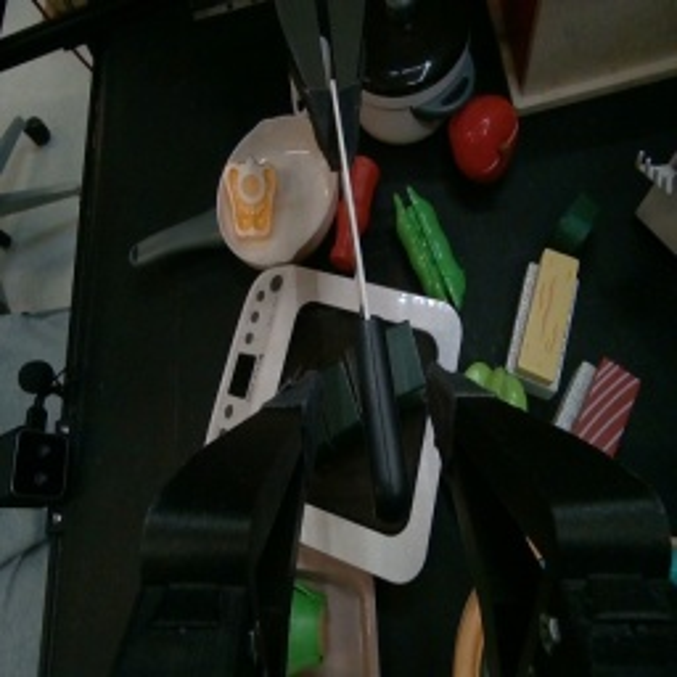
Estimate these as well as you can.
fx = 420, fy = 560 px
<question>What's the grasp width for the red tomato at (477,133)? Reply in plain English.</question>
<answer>Probably around 2.1 in.</answer>
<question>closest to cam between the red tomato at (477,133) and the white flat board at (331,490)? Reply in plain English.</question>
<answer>It's the white flat board.</answer>
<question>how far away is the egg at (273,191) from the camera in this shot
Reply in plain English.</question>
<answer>The depth is 15.5 in.</answer>
